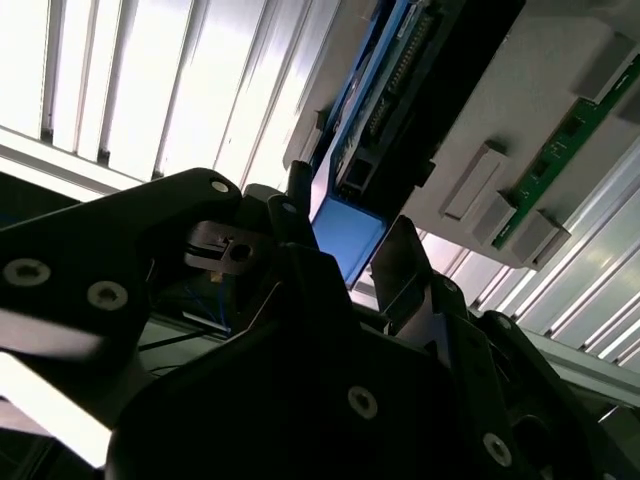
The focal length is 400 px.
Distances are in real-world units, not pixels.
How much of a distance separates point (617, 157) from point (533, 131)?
0.205ft

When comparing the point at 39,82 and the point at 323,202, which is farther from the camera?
the point at 39,82

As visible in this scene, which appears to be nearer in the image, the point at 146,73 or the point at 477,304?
the point at 146,73

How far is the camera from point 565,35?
0.750ft

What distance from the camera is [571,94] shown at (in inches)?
9.59

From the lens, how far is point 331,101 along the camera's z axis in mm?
252

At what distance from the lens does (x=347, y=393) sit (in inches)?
2.54

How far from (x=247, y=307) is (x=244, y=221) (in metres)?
0.02

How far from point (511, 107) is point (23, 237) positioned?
0.865ft

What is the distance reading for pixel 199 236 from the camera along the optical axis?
0.10 m

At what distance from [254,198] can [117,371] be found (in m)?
0.06

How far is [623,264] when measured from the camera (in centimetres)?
31.2

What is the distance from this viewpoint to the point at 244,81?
0.836 feet

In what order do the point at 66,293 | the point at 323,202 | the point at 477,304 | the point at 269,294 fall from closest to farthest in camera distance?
the point at 66,293, the point at 269,294, the point at 323,202, the point at 477,304

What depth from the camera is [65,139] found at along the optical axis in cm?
27.8

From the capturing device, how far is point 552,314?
1.117 ft

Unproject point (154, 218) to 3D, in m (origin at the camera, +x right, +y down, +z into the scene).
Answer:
(-0.036, -0.004, 0.086)

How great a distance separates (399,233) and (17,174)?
0.970ft

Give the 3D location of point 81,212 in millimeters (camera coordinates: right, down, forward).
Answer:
(-48, -5, 79)

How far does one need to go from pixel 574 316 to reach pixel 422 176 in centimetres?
30.5

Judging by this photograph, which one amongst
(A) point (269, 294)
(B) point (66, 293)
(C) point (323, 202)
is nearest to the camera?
(B) point (66, 293)

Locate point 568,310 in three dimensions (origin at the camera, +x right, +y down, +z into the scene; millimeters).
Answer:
(215, 63, 338)
